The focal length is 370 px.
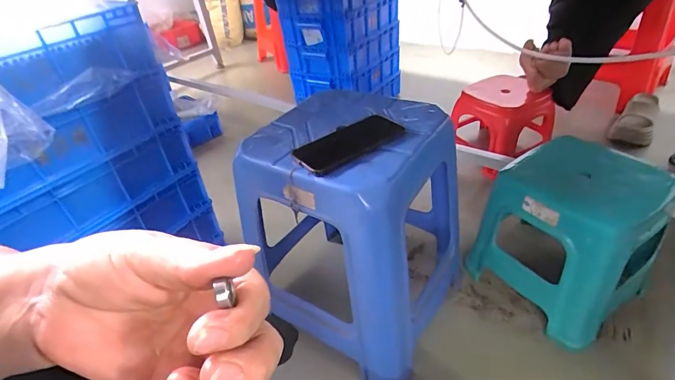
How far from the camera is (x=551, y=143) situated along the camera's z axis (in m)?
0.730

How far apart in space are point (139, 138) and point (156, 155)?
48 mm

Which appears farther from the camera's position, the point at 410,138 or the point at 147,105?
the point at 147,105

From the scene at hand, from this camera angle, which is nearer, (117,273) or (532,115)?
(117,273)

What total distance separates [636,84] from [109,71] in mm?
1462

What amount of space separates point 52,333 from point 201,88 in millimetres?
1691

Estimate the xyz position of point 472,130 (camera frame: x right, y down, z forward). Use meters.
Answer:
(0.489, -0.215, 1.331)

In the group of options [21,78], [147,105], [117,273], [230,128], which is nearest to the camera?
[117,273]

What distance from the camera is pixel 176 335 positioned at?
19.5 cm

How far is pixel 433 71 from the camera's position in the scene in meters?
1.762

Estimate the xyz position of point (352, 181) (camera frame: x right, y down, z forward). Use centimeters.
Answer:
(2.0, -1.1, 48.2)

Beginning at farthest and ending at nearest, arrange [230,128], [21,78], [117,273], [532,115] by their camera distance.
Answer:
1. [230,128]
2. [532,115]
3. [21,78]
4. [117,273]

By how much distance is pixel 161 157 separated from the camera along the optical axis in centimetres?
74.4

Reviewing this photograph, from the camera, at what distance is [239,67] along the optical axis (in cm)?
258.5

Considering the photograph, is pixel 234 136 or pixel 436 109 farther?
pixel 234 136

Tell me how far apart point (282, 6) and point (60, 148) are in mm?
1266

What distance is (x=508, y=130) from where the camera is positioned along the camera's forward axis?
1.091m

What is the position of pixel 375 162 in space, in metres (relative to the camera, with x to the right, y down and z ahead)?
(0.053, -0.038, 0.507)

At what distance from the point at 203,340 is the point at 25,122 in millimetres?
506

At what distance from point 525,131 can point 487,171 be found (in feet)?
0.692

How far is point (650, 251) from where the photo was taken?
650 mm

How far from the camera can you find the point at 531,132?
1112 mm

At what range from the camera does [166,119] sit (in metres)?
0.737
